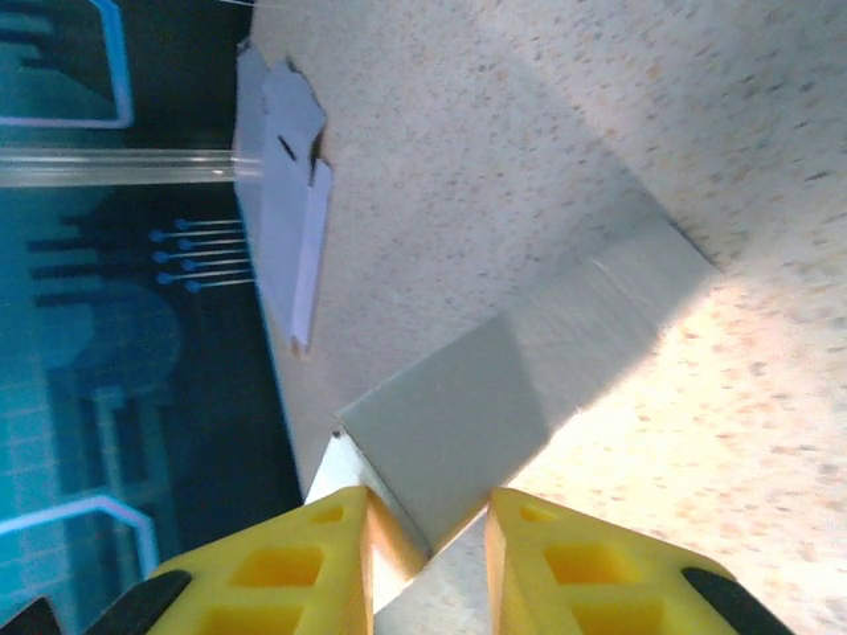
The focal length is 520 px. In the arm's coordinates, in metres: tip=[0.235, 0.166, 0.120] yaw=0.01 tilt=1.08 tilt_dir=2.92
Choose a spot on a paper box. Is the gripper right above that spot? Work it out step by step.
Paper box: pixel (458, 430)
Going straight down, the gripper lands at: (787, 391)
Offset right in the image ~ 0.000 m
Offset up in the image ~ 0.016 m (measured in the arm's xy plane; from this camera angle, the point appears below the landing spot)
Image right, in the arm's axes = (cos(yaw), sin(yaw)) = (cos(0.01), sin(0.01)) = (1.000, 0.010)
Image up, in the arm's axes = (-sin(yaw), cos(yaw)) = (-0.010, 1.000)
Move = offset right * image right + offset up * image up = 0.000 * (1.000, 0.010) + 0.016 * (-0.010, 1.000) = (0.000, 0.016) m
New position = tip + move = (0.235, 0.166) + (0.000, 0.016) = (0.235, 0.182) m
Distance to move = sqrt(0.000**2 + 0.016**2) = 0.016 m
Lined up (within 0.02 m)? 0.016 < 0.02, so yes
